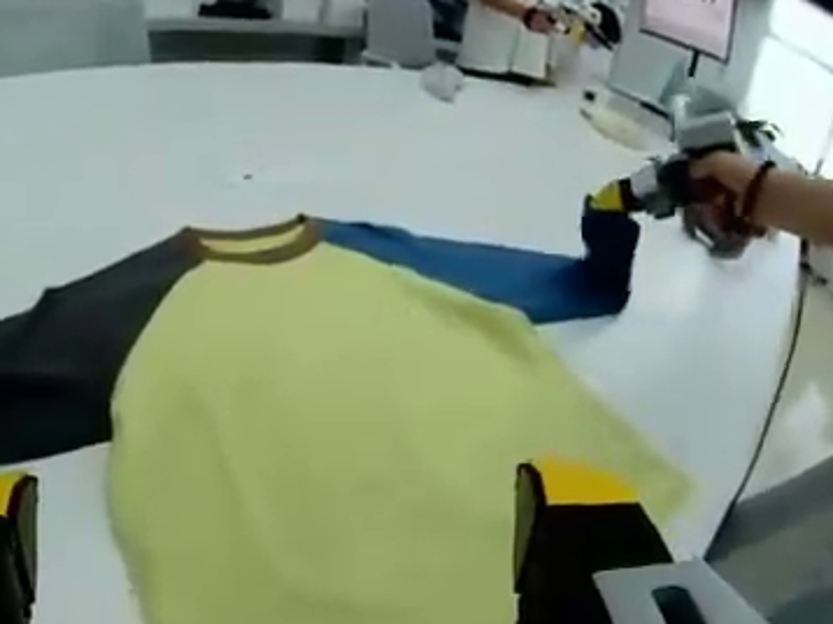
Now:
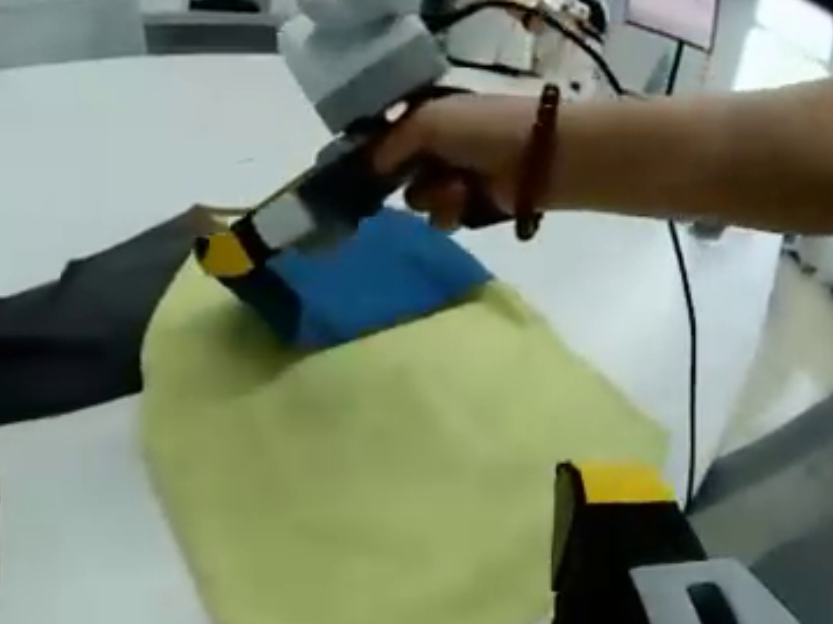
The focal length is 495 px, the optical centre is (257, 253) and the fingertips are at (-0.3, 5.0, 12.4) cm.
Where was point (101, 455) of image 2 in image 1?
[68, 505]
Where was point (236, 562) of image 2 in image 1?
out of view
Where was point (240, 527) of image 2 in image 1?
[210, 590]
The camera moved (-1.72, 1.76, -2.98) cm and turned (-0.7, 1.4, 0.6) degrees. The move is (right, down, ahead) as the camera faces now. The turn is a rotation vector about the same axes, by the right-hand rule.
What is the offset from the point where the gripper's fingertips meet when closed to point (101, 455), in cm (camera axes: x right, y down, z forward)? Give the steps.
In image 1: (68, 505)
Lens distortion: too large to triangulate
Depth: about 26.0 cm
Right of the camera: about -9.1 cm
Down from the camera: about 11.7 cm
From the fingertips = (right, down, depth) - fingertips = (-9.1, 11.7, 26.0) - (-0.3, 5.0, 12.4) = (-8.8, 6.7, 13.6) cm
Between the fingers? no
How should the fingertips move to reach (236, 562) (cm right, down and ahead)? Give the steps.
In image 1: out of view, so can't triangulate
Depth: about 21.6 cm
Right of the camera: about -1.1 cm
Down from the camera: about 15.7 cm
From the fingertips = (right, down, depth) - fingertips = (-1.1, 15.7, 21.6) - (-0.3, 5.0, 12.4) = (-0.8, 10.7, 9.2) cm
Between the fingers? no
